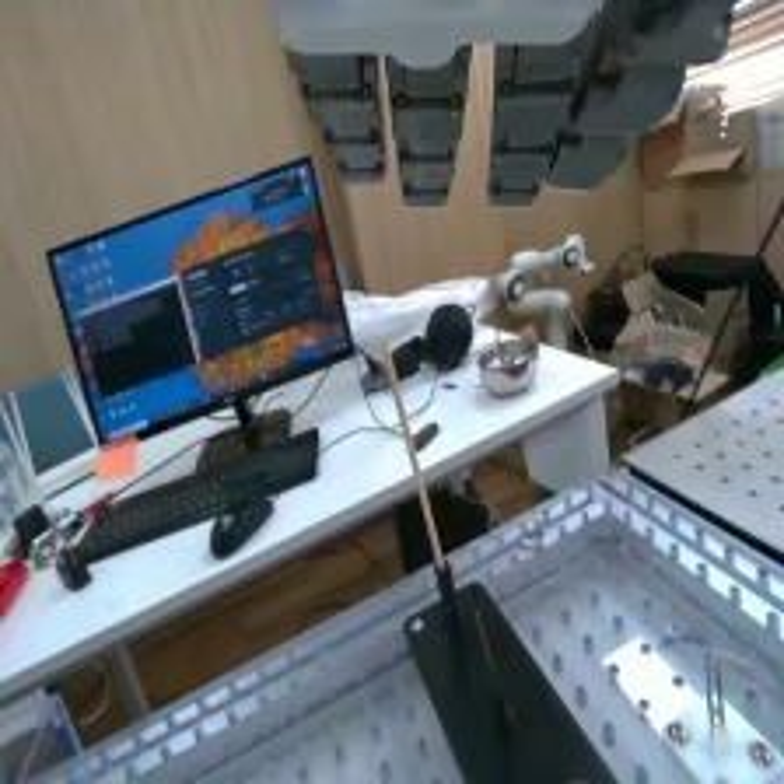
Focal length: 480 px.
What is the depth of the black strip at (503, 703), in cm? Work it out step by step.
Physical size ≈ 6.7 cm
Endpoints: (448, 742), (543, 677)
Apparent size = √((543 − 448)² + (742 − 677)²) = 115 px
Depth = focal length × physical size / apparent size = 480 × 6.7 / 115 = 28.0 cm
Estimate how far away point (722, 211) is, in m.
2.627
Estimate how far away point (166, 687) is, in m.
1.721
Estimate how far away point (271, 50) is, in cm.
252.7
